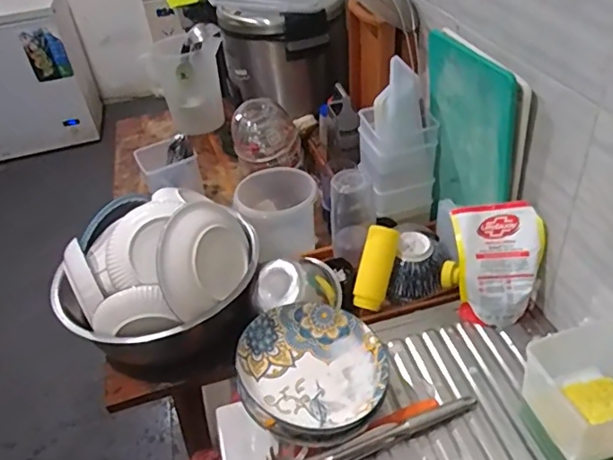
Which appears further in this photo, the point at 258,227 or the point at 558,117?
the point at 258,227

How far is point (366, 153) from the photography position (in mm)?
1150

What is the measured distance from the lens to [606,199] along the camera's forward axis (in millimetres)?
733

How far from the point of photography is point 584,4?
66.5cm

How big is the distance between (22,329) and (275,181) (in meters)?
1.32

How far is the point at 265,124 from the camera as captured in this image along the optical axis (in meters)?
1.38

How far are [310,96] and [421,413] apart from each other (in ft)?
3.47

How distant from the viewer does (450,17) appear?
1.04m

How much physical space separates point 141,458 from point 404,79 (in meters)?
1.33

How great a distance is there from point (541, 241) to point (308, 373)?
1.430 feet

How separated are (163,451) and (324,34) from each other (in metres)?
1.33

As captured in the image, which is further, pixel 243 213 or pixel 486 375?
pixel 243 213

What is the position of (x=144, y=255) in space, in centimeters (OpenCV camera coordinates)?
(-26.8, 4.2, 88.8)

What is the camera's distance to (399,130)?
1.07 meters

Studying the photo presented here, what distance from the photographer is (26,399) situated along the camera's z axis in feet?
5.84

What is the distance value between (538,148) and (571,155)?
2.59 inches

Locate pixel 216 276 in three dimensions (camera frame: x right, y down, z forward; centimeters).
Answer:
(-15.6, 8.0, 92.9)

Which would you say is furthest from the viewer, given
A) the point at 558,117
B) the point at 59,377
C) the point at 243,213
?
the point at 59,377

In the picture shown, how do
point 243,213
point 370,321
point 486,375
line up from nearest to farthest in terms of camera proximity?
point 486,375 < point 370,321 < point 243,213

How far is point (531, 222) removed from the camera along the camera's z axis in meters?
0.88

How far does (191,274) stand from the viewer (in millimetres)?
892

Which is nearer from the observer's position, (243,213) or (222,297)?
(222,297)

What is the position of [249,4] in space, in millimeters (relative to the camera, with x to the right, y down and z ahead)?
(-153, -611, 1448)
